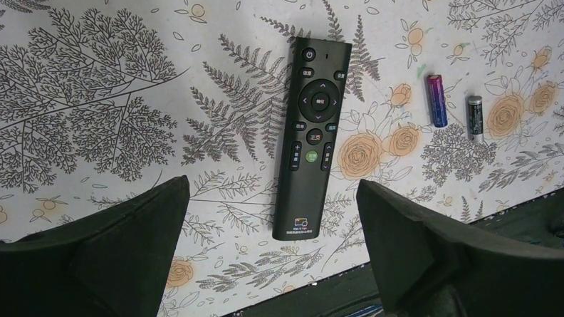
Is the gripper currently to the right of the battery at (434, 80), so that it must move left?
no
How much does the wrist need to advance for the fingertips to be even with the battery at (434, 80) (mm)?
109 millimeters
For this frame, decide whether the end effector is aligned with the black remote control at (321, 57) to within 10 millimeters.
no
